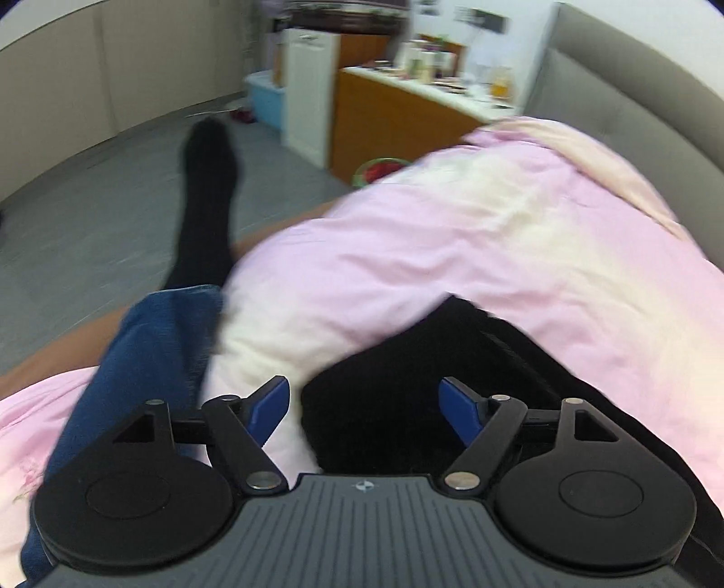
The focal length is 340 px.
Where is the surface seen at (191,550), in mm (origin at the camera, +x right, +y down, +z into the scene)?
(-28, 40, 39)

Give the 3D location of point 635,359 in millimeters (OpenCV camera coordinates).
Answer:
(382, 79, 353)

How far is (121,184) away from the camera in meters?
1.442

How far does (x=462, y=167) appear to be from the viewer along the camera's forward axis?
516 millimetres

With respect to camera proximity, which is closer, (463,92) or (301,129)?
(463,92)

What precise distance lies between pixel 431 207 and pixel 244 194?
4.250 feet

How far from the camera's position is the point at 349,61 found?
124.2cm

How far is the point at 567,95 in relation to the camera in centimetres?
84.0

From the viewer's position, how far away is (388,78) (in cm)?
110.9

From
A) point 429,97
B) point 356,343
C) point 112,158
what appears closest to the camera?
point 356,343

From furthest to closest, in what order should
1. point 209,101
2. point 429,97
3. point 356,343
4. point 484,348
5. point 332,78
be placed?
1. point 209,101
2. point 332,78
3. point 429,97
4. point 356,343
5. point 484,348

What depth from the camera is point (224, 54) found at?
1909mm

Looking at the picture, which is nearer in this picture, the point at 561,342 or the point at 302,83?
the point at 561,342

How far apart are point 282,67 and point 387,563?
204.6cm

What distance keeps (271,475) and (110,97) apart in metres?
2.641

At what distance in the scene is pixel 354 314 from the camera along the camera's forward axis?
0.334 metres

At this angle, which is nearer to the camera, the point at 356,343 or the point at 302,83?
the point at 356,343

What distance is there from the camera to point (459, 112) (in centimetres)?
99.7

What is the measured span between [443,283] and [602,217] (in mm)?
482

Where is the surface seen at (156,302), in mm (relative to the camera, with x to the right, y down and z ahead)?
(-201, 0, 289)

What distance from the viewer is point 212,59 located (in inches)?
73.70

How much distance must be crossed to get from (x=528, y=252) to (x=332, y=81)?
1.311 m

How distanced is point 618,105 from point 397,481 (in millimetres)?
1265
